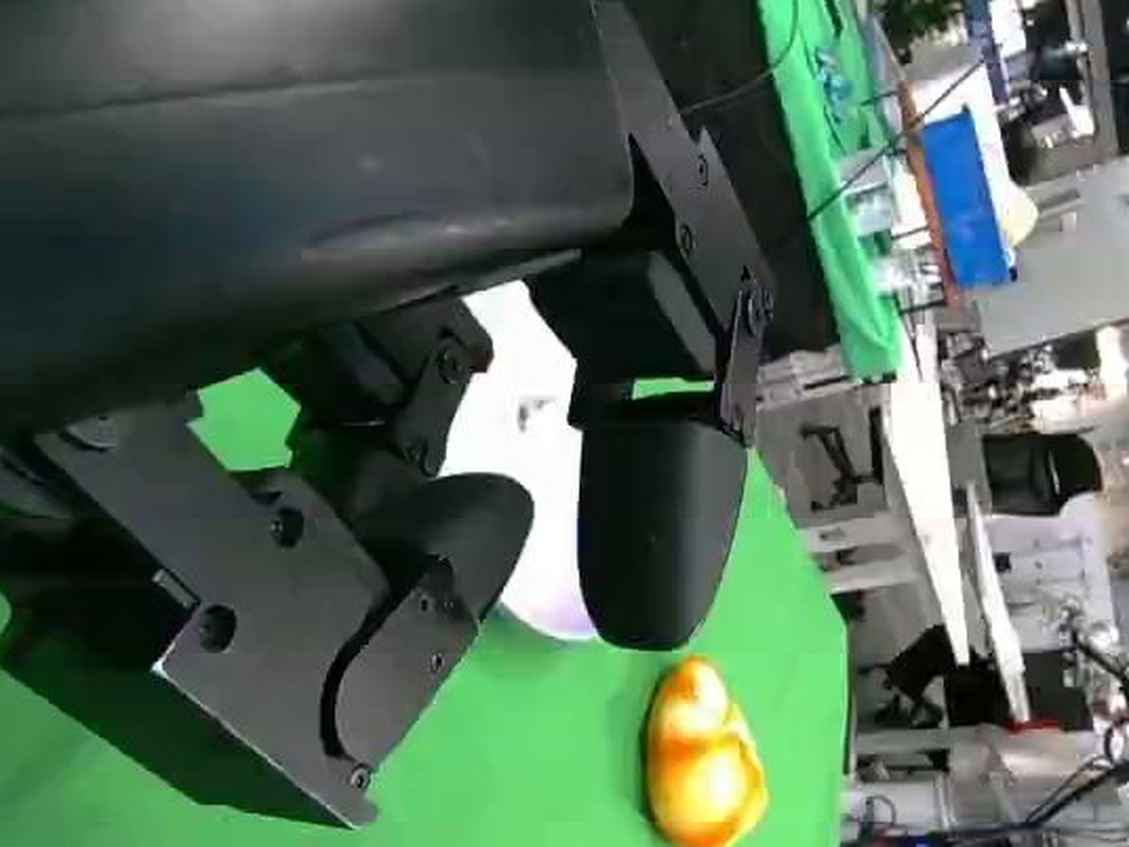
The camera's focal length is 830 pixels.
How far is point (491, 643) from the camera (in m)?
0.355
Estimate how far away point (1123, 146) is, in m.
4.291
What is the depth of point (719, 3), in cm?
87.9
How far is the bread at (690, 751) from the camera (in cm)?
44.3
